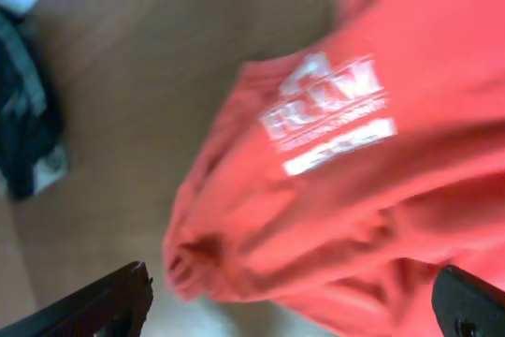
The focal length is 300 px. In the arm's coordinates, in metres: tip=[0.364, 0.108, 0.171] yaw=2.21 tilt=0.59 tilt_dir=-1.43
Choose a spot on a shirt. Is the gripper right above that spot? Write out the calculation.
Shirt: pixel (417, 168)
Spot straight below the gripper: (396, 187)
Gap right in the image: about 0.013 m
Gap up in the image: about 0.014 m
Image right, in the arm's axes = (cos(yaw), sin(yaw)) = (cos(2.21), sin(2.21)) = (-0.597, 0.803)
Image up, in the arm's axes = (-sin(yaw), cos(yaw)) = (-0.803, -0.597)
Move = gap right * image right + gap up * image up = 0.013 * (-0.597, 0.803) + 0.014 * (-0.803, -0.597) = (-0.019, 0.002) m
New position = tip + move = (0.364, 0.108) + (-0.019, 0.002) = (0.345, 0.110) m
Distance to move = sqrt((-0.019)^2 + 0.002^2) = 0.019 m
Lined up (within 0.02 m)? 0.019 < 0.02, so yes
